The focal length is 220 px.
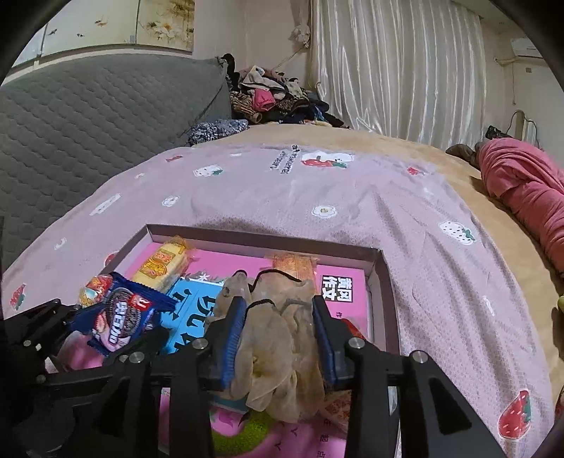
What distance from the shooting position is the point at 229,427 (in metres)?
0.110

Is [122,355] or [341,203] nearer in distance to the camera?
[122,355]

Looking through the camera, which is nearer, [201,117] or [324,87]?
[201,117]

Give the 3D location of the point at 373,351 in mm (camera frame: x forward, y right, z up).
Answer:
(69, 35, -39)

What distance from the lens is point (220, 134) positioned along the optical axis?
3.186 ft

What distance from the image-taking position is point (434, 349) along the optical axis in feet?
0.464

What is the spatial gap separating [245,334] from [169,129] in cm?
107.0

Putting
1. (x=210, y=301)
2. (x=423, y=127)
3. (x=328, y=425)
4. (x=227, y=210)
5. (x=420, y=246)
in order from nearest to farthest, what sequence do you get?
(x=328, y=425), (x=210, y=301), (x=420, y=246), (x=227, y=210), (x=423, y=127)

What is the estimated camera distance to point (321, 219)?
11.59 inches

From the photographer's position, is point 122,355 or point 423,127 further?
point 423,127

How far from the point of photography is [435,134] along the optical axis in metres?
1.754

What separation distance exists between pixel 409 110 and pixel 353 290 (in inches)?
97.87

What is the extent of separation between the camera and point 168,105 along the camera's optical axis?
780 mm

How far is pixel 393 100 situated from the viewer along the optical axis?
1654mm

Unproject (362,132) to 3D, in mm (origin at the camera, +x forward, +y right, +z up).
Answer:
(1087, 489, 673)

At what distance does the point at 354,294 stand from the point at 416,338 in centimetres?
7.7

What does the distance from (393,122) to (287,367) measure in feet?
8.231

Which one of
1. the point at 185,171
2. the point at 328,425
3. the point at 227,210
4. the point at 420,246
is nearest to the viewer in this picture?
the point at 328,425

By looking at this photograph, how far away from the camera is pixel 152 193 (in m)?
0.399

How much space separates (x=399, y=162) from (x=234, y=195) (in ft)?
1.684

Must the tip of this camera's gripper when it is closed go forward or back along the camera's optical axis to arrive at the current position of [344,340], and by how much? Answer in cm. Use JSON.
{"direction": "back", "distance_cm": 5.1}

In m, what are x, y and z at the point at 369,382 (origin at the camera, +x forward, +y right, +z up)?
(0.054, 0.028, -0.043)

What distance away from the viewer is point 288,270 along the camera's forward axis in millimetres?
196

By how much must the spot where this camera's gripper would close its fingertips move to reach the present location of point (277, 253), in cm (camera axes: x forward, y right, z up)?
(8.9, -0.4, 2.9)

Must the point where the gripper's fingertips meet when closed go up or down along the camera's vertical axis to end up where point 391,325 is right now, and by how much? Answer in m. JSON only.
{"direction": "down", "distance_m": 0.028}

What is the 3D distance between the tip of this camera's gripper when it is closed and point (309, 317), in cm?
2.5

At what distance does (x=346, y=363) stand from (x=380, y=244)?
21.2cm
